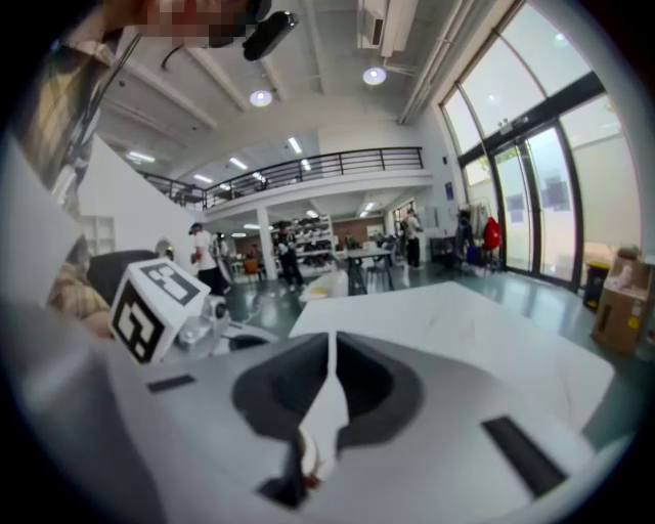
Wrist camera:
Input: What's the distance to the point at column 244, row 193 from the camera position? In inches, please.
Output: 201.5
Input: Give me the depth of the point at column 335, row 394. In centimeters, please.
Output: 24.7
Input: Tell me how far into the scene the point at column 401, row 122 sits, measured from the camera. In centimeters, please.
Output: 375.8
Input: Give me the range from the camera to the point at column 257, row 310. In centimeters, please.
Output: 261.6
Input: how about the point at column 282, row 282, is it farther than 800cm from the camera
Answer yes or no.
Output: no
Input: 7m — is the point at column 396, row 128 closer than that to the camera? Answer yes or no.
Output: yes
